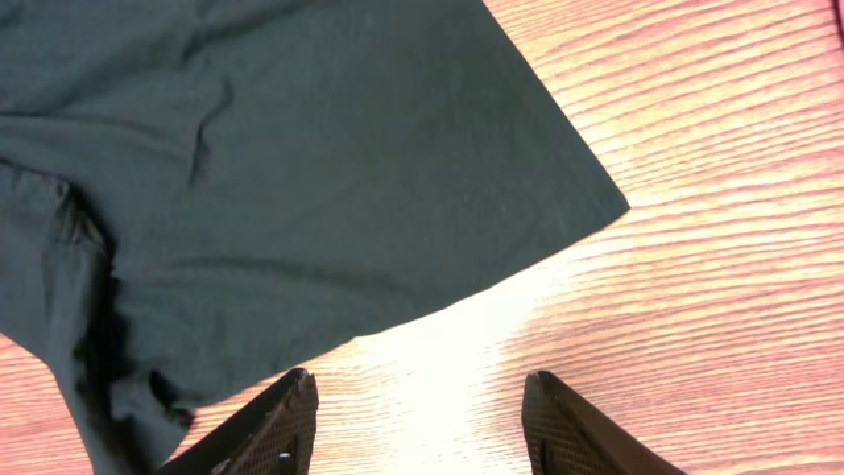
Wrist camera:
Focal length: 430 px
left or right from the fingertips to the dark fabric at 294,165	left
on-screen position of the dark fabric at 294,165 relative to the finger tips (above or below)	above
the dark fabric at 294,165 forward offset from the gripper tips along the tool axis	9.8in
